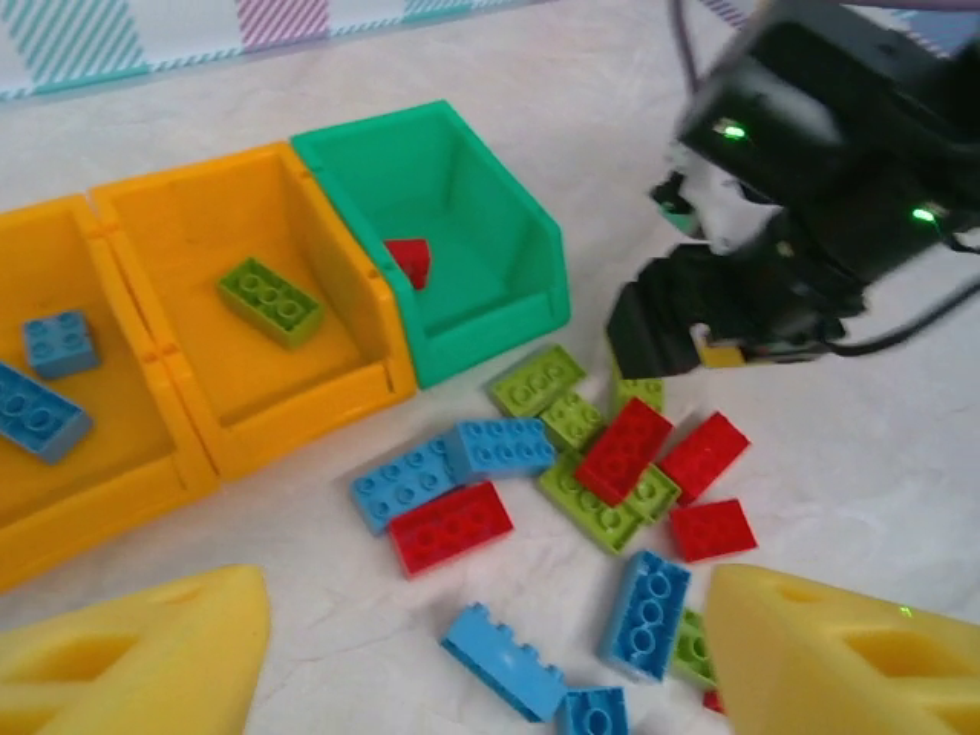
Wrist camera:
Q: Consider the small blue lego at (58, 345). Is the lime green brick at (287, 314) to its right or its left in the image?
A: Right.
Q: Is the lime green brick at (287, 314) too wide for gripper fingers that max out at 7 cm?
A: Nope.
